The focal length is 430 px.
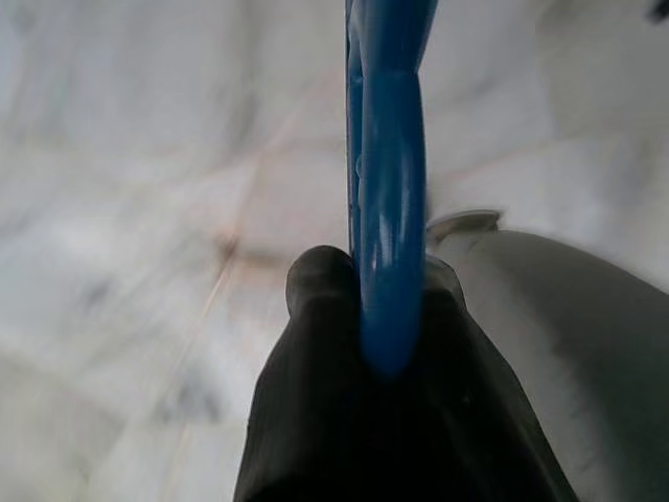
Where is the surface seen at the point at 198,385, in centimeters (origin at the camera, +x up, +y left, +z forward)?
(-20.5, 21.1, 65.2)

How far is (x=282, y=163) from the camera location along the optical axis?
0.606 meters

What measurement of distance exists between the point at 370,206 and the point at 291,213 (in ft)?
1.830

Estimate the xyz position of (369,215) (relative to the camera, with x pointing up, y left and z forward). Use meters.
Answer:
(0.005, -0.005, 0.060)

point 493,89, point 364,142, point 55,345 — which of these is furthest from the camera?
point 55,345

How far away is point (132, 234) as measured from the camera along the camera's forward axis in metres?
0.631

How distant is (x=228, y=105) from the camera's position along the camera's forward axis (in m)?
0.602

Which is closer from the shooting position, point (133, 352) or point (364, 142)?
point (364, 142)

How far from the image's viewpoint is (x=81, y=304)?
0.653 meters

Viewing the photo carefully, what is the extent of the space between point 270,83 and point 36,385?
1.993 ft

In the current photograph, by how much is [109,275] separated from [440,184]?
507 millimetres

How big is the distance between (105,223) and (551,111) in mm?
664

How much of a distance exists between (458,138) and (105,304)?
0.577 meters

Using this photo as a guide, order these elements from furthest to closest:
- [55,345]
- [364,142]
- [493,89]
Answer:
[55,345] → [493,89] → [364,142]

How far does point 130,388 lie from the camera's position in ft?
2.176

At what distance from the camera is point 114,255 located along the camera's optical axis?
63.7 centimetres

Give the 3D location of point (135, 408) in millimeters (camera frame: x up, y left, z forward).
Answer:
(-246, 315, 668)

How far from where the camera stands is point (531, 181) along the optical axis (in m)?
0.601

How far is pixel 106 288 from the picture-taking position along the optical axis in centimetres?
64.4

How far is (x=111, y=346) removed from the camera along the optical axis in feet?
2.154

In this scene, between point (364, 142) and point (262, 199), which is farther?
point (262, 199)

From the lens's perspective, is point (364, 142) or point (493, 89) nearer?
point (364, 142)

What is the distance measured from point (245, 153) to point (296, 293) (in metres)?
0.563
